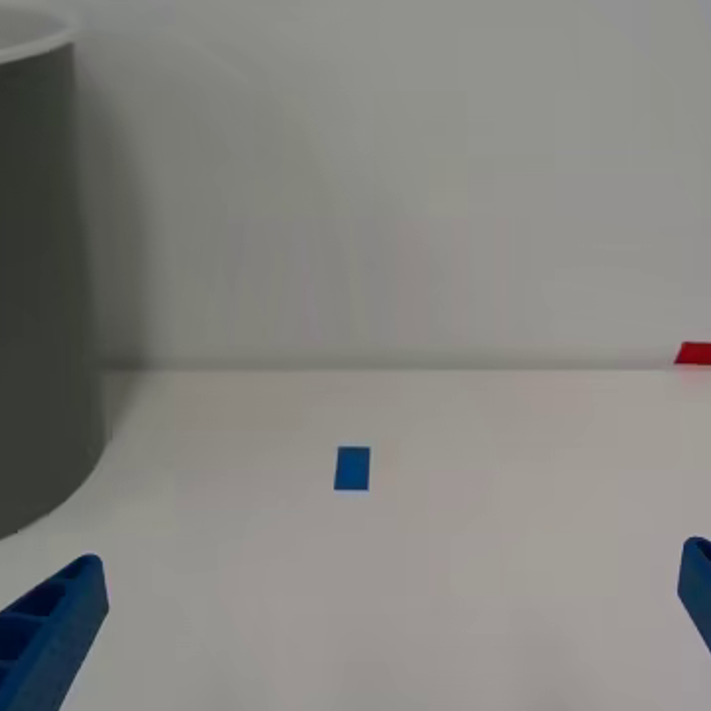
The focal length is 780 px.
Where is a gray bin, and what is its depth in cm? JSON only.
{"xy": [10, 376], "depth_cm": 35.2}
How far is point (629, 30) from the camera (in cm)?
42.6
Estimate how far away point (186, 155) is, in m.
0.456
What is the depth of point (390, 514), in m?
0.411
